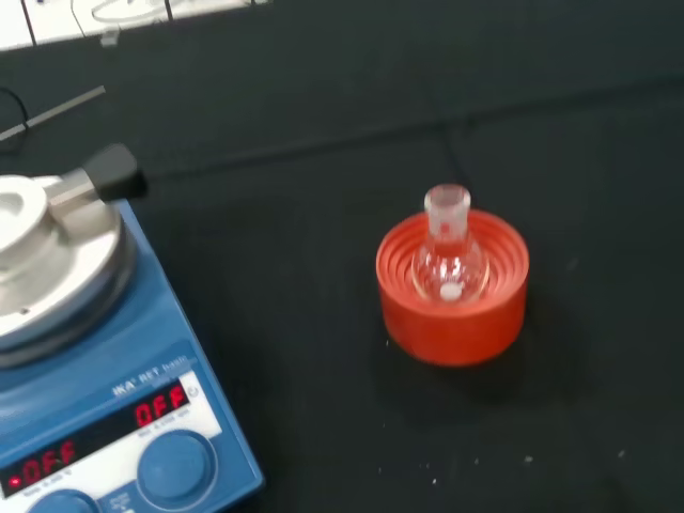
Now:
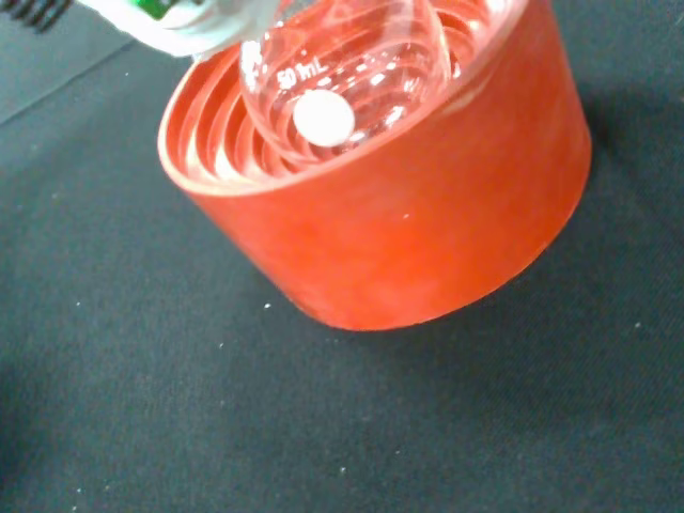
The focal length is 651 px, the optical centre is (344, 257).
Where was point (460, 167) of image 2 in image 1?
[494, 324]
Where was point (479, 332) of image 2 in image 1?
[478, 375]
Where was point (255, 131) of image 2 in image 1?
[407, 276]
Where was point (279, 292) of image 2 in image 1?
[393, 338]
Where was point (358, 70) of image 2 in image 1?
[462, 276]
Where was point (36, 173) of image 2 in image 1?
[219, 222]
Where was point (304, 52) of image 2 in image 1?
[446, 265]
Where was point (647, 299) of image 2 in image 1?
[534, 378]
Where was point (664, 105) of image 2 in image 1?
[551, 309]
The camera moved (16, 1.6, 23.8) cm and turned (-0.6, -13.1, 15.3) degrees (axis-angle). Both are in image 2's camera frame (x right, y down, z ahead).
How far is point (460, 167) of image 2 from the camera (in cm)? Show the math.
Same point in image 1: (494, 324)
Lens distortion: small
With the camera's turn undone = (494, 324) rotated by (0.6, 13.1, -15.3) degrees = (674, 256)
Disparity in x = 674 − 460 = 214 px
Pixels from centre = 674 − 344 = 330 px
Depth = (focal length × move right − pixels from centre × move ahead) / disparity = (651 × 16 − 330 × 23.8) / 214 = (10416 − 7854) / 214 = 2562 / 214 = 12.0 cm
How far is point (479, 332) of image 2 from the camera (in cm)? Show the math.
Same point in image 1: (478, 375)
Lens distortion: small
With the camera's turn undone = (478, 375) rotated by (0.6, 13.1, -15.3) degrees = (670, 314)
Disparity in x = 670 − 479 = 191 px
Pixels from centre = 670 − 344 = 326 px
Depth = (focal length × move right − pixels from centre × move ahead) / disparity = (651 × 16 − 326 × 23.8) / 191 = (10416 − 7758.8) / 191 = 2657.2 / 191 = 13.9 cm
